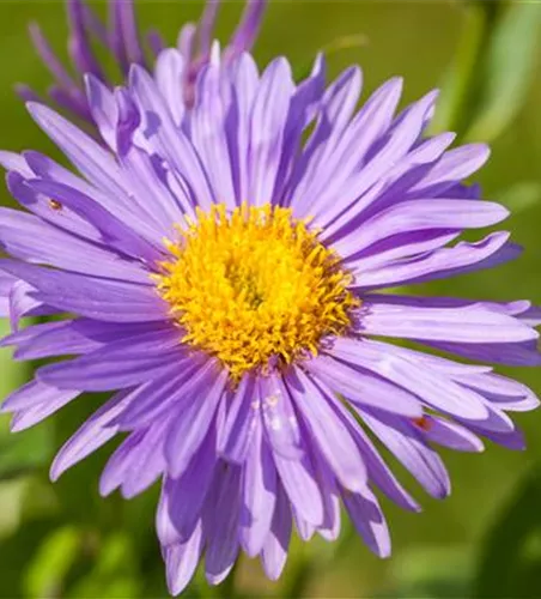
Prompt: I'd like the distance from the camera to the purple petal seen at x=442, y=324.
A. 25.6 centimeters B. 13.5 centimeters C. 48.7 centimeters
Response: B. 13.5 centimeters

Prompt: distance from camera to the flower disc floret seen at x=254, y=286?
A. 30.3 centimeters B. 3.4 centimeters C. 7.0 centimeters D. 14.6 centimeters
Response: D. 14.6 centimeters

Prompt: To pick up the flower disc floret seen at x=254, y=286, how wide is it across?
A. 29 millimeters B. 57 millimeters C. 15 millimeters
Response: C. 15 millimeters

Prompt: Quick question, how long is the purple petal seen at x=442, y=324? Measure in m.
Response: 0.013 meters

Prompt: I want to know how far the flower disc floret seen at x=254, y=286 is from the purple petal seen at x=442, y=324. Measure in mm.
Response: 18 millimeters

